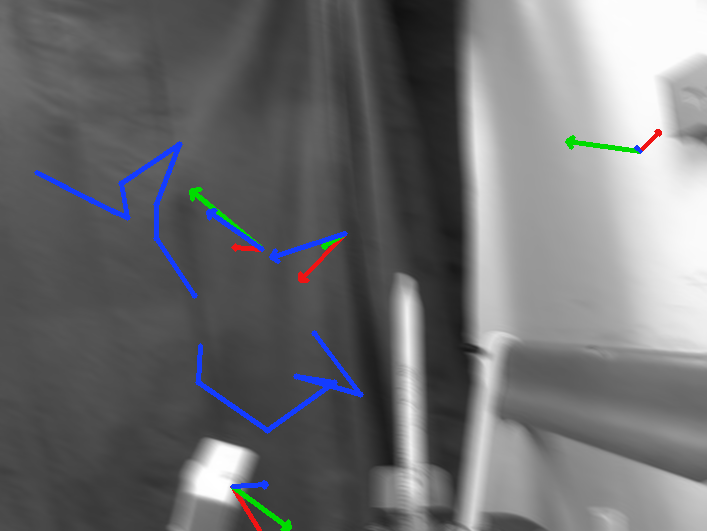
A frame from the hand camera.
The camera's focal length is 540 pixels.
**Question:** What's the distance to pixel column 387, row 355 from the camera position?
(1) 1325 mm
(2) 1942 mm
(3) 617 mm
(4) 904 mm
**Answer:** 4

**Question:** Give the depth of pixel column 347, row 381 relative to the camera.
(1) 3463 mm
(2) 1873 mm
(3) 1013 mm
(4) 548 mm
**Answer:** 3

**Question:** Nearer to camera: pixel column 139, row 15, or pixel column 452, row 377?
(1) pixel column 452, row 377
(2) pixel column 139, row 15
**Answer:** 1

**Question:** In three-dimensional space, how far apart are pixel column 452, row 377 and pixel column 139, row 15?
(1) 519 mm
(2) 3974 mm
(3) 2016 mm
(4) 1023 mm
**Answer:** 4

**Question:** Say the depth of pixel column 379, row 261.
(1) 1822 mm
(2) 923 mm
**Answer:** 2

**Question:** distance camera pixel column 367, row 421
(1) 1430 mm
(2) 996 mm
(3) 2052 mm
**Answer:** 2

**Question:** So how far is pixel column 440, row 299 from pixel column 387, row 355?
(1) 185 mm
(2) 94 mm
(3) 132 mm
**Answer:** 3

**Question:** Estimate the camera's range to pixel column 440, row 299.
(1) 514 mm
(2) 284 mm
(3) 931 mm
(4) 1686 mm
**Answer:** 3

